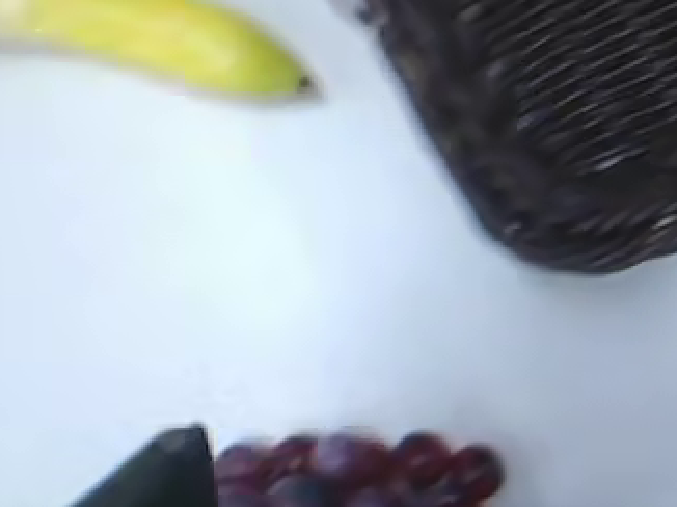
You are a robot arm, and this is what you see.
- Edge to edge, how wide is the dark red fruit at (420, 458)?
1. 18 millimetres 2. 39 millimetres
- 1
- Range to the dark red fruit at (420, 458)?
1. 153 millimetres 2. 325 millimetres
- 2
